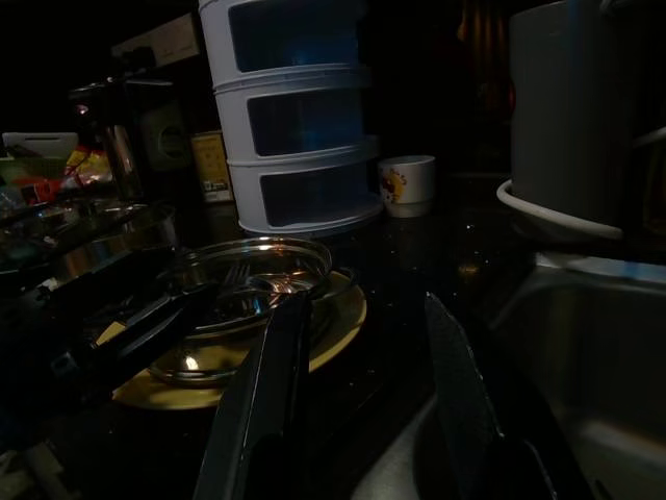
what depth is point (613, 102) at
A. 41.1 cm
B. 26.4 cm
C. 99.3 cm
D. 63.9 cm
A

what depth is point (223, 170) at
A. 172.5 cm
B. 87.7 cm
B

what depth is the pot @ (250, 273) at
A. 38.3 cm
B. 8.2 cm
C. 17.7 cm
A

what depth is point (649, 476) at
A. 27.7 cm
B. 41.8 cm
B

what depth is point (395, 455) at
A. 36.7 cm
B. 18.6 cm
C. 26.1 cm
C

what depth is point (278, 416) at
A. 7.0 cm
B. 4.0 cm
A

